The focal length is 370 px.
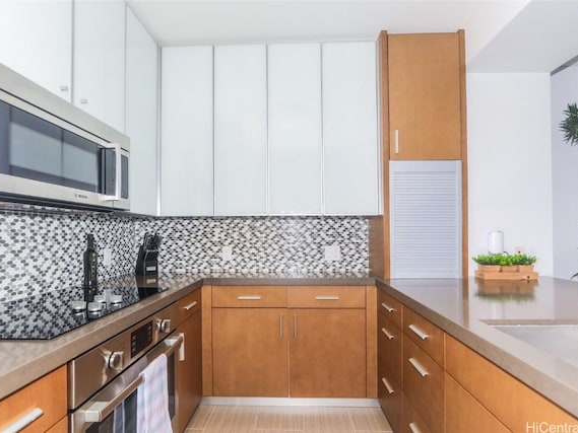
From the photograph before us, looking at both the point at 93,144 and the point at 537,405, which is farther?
the point at 93,144

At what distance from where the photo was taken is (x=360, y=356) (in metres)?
2.38

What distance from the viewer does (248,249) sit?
9.33ft

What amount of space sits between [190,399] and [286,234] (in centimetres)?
129

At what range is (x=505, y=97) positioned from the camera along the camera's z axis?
2.55 metres

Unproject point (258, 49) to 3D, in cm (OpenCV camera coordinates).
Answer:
(-21, -117, 257)

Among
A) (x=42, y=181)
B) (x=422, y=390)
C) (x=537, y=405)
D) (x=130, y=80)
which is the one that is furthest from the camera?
(x=130, y=80)

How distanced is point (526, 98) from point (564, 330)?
73.8 inches

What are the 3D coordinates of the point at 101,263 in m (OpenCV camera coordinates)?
(-1.17, 0.29, 2.28)

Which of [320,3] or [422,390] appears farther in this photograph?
[320,3]

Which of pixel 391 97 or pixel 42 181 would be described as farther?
pixel 391 97

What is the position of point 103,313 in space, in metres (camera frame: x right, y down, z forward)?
(-0.68, 0.36, 1.34)

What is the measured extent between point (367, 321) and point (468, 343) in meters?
1.30

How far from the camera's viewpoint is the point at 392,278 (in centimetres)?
239

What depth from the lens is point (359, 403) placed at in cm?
242

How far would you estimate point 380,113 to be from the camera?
2.47m

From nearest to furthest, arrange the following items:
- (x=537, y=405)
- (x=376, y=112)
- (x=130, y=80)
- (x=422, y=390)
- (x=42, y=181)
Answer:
(x=537, y=405)
(x=42, y=181)
(x=422, y=390)
(x=130, y=80)
(x=376, y=112)

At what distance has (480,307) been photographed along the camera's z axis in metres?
1.46

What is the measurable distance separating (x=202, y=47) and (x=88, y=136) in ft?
4.61

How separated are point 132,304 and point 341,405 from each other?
1595mm

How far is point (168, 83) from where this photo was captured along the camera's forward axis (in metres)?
2.59

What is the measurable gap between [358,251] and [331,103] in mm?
1117

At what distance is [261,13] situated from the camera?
7.30ft
